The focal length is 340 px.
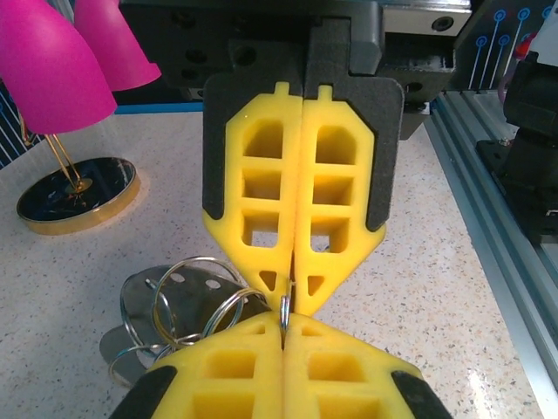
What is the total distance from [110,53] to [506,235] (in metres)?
0.470

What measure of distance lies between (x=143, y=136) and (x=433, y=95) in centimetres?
58.7

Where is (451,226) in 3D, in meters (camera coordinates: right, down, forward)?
(0.187, 0.019, 0.367)

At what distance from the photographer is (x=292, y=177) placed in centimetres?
8.9

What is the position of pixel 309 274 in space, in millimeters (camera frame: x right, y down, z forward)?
(8, 18, 93)

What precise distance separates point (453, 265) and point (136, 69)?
40.3cm

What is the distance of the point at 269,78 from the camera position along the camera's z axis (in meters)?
0.087

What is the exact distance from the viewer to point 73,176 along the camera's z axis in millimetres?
478

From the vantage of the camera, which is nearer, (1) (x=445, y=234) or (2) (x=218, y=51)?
(2) (x=218, y=51)

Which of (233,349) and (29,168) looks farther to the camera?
(29,168)

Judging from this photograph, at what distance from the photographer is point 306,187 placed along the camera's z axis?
0.090 m

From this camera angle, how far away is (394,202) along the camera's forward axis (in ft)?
1.334

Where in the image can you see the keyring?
[285, 307]

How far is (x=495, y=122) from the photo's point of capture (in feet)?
1.761

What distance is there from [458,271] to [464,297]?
31 millimetres

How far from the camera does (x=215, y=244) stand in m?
0.380

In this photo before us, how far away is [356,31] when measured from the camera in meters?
0.085

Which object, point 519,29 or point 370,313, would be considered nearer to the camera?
point 370,313
